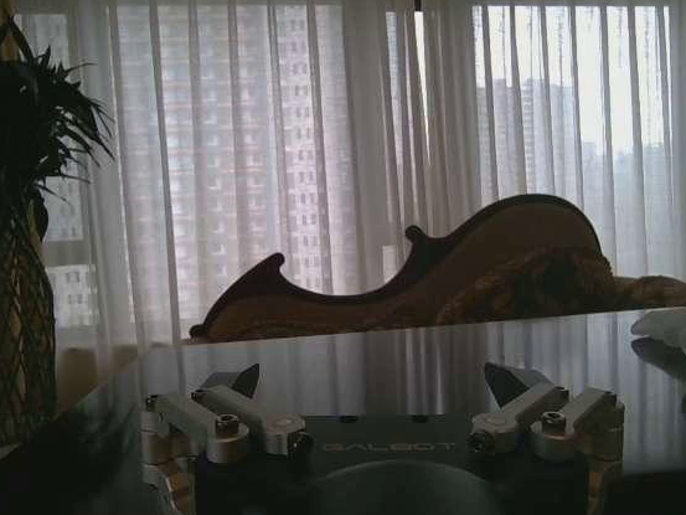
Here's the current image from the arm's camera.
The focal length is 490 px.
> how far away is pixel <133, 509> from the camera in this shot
25.9 centimeters.
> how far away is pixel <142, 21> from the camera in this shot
235.9 centimeters.
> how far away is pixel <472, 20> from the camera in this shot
257.0 centimeters.
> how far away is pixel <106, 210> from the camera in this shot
237.8 centimeters.
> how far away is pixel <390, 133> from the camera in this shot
251.1 centimeters.
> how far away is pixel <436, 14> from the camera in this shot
254.7 centimeters.
